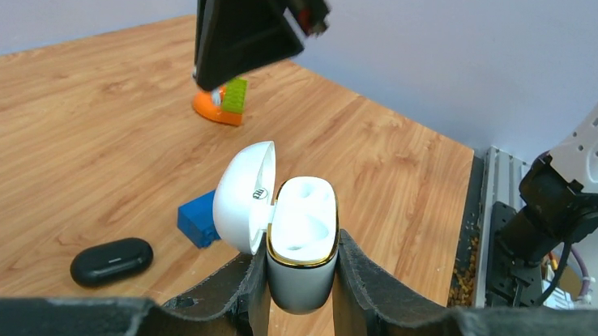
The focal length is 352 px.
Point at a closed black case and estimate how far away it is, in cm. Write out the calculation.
Pixel: (112, 262)
Endpoints: (106, 242), (116, 279)
Apparent span = √((116 − 106)² + (279 − 242)²) = 38 px
Physical span ≈ 3.6 cm
Depth = focal length × physical span / apparent span = 352 × 3.6 / 38 = 33.3 cm
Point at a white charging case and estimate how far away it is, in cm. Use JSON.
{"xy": [302, 240], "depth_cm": 10.7}
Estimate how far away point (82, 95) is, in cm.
49.6
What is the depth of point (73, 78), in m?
0.52
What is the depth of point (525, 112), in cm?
68.3
